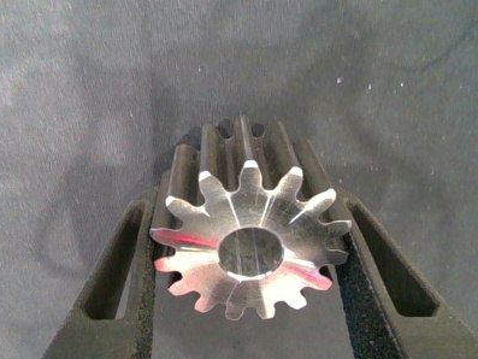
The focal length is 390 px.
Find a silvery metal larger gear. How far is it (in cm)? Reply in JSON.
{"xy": [252, 242], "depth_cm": 10.0}
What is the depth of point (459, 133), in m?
0.122
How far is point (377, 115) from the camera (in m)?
0.119
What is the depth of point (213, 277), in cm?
10.3
